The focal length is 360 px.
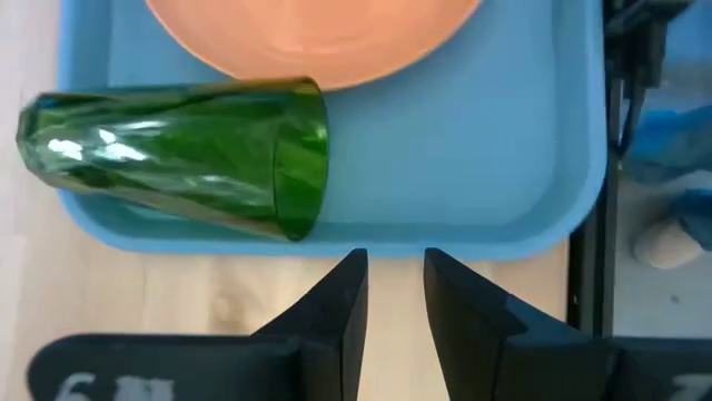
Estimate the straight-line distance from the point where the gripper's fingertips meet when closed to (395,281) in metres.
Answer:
0.144

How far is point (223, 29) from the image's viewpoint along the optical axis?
0.849ft

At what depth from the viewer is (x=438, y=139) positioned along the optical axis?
0.255 metres

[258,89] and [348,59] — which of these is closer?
[258,89]

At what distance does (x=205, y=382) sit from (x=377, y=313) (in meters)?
0.220

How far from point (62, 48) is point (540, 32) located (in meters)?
0.336

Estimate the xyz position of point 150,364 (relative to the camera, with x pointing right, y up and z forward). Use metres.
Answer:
(-0.021, -0.016, 0.036)

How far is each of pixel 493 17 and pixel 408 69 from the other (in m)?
0.073

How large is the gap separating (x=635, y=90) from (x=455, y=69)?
11.3cm

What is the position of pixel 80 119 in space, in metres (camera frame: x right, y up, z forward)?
(-0.151, 0.046, 0.193)

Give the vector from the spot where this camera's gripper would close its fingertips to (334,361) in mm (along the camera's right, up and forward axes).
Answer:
(-14, -3, -59)

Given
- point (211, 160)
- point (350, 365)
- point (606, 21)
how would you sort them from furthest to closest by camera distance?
point (606, 21) > point (211, 160) > point (350, 365)

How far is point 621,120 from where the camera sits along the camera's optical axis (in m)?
0.239

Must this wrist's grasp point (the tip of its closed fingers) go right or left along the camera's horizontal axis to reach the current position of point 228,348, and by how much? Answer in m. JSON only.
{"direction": "left", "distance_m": 0.023}

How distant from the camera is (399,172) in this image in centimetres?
25.5

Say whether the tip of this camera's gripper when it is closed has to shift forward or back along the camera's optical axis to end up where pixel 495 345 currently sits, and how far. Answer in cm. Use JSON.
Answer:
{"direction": "back", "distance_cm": 4.9}

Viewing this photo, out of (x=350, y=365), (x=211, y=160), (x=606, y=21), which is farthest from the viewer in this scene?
(x=606, y=21)

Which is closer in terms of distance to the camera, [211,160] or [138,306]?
[211,160]

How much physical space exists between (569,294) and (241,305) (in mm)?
226

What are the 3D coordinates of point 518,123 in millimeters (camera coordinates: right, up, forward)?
(113, 58, 254)

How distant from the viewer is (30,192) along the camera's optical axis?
0.867ft

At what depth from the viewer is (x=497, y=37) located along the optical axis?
0.259m

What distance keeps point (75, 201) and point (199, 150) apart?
0.125 metres

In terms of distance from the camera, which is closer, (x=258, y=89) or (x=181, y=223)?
(x=258, y=89)

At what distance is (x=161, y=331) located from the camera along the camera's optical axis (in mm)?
252

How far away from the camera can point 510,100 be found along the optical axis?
25.5 centimetres

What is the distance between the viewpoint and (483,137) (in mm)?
254
